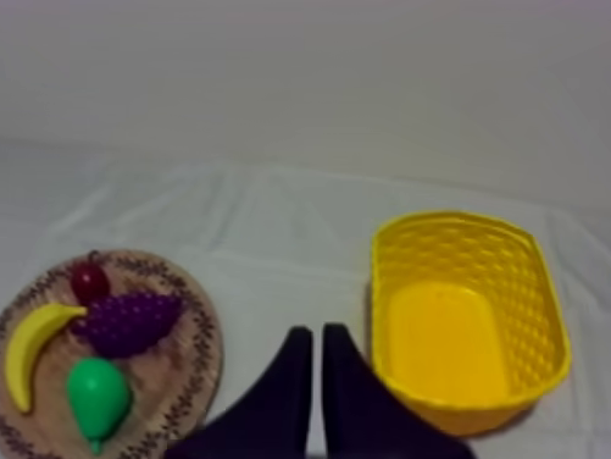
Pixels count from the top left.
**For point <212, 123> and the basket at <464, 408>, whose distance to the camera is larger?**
Looks like point <212, 123>.

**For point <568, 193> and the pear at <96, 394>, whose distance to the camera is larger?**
Looks like point <568, 193>.

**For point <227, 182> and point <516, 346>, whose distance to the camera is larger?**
Looks like point <227, 182>.

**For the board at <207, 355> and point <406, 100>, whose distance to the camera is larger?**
Looks like point <406, 100>.

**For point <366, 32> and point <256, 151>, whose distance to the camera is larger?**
Looks like point <256, 151>.

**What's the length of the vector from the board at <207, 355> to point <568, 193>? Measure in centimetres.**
Somewhere around 54.3cm.

